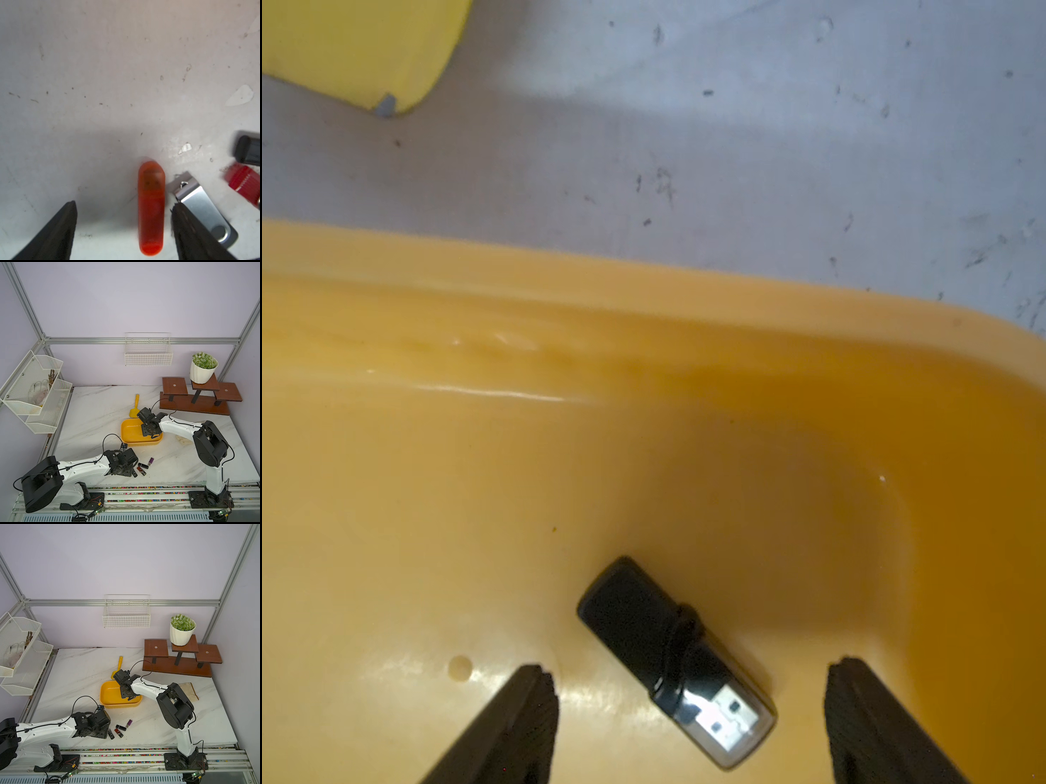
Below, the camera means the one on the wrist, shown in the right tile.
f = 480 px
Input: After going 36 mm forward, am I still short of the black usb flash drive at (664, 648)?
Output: No.
